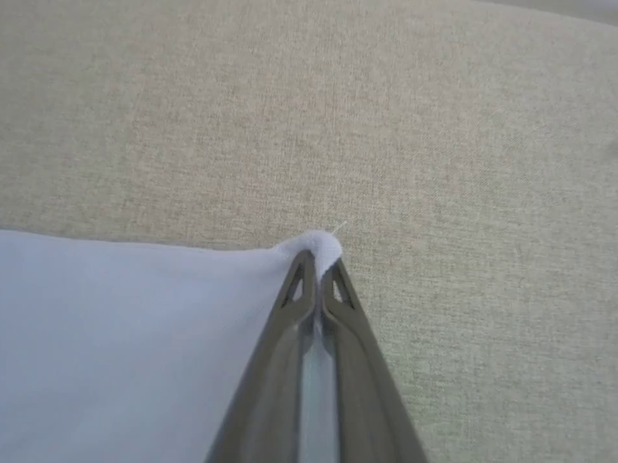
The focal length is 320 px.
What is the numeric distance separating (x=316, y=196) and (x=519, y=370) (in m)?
0.110

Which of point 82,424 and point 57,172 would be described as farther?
point 57,172

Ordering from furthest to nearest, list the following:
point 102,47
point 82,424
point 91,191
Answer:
point 102,47, point 91,191, point 82,424

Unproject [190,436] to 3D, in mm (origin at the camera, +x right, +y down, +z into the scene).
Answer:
(-43, 74, 112)

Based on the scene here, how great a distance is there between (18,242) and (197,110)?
0.095 m

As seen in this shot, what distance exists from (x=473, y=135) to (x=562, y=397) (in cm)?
12.2

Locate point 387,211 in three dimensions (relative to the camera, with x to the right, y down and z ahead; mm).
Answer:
(35, -9, 142)

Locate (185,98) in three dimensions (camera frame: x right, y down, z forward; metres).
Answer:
(-0.060, -0.065, 0.154)

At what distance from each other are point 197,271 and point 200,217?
0.079ft

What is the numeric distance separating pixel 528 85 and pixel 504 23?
1.94 inches

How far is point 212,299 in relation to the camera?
123mm

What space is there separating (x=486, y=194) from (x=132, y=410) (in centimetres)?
17.2

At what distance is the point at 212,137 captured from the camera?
0.484 feet

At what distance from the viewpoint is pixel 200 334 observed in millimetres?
120

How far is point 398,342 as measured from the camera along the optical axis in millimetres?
127

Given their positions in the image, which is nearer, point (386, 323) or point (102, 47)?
point (386, 323)

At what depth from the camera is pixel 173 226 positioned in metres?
0.134

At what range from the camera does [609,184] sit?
0.512ft

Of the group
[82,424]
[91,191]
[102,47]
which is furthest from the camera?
[102,47]

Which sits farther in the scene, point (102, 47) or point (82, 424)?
point (102, 47)

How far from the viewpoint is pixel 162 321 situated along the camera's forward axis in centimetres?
12.0

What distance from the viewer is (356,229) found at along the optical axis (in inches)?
5.47

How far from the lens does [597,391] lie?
12.8cm
